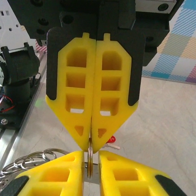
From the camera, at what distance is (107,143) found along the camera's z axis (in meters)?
0.37

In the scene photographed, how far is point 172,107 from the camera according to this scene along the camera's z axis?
0.53 meters

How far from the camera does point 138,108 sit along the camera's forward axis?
49.2 cm

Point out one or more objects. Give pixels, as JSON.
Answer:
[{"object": "red-headed key", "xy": [112, 139]}]

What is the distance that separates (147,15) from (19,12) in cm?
8.1

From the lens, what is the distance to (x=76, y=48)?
84 mm

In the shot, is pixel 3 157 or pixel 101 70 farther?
pixel 3 157

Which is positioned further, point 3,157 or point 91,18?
point 3,157

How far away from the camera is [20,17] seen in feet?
0.31

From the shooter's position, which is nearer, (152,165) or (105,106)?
(105,106)

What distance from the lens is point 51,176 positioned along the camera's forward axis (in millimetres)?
70

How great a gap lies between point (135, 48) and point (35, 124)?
13.48 inches

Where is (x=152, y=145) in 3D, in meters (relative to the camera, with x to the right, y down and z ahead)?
(0.131, 0.116, 0.392)

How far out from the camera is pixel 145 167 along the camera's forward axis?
0.232 feet

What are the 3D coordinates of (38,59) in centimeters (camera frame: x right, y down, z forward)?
(-14.1, -9.1, 36.9)

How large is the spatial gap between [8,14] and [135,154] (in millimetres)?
391

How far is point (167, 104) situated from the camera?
541mm

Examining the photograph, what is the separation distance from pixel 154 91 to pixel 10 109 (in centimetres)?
46.4
